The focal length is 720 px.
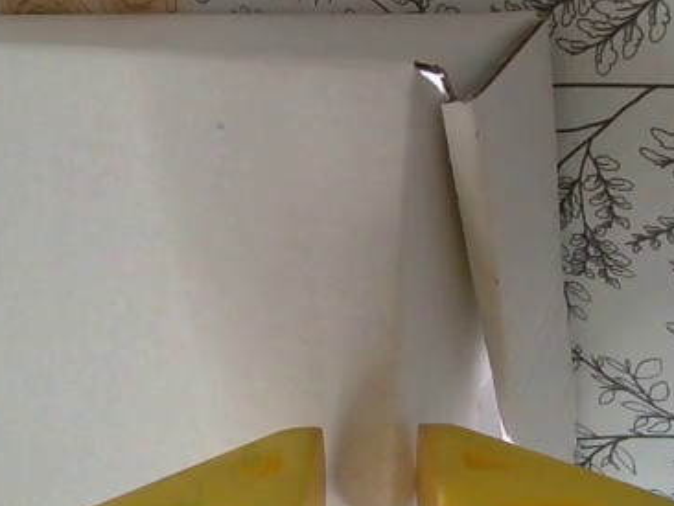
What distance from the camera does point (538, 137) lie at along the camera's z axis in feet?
0.33

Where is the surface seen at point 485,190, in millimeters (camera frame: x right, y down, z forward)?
(19, -8, 89)

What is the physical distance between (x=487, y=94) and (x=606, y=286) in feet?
0.16

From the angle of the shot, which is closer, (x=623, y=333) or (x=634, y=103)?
(x=634, y=103)

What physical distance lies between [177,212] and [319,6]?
0.04 metres

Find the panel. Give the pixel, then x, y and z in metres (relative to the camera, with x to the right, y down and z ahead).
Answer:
(137, 225), at (-0.032, -0.005, 0.117)

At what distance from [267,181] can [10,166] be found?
2.68 inches

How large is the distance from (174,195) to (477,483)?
0.06 metres

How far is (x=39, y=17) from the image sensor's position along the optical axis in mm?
159

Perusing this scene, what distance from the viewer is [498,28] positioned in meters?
0.09

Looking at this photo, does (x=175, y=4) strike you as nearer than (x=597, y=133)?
No

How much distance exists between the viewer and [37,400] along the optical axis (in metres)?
0.15

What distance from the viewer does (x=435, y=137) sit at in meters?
0.09

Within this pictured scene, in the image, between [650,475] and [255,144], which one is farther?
[650,475]

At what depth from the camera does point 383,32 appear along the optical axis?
0.323ft

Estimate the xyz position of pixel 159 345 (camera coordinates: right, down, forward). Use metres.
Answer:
(-0.029, 0.015, 0.121)

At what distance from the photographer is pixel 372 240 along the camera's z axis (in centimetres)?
8.8

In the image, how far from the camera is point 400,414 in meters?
0.09
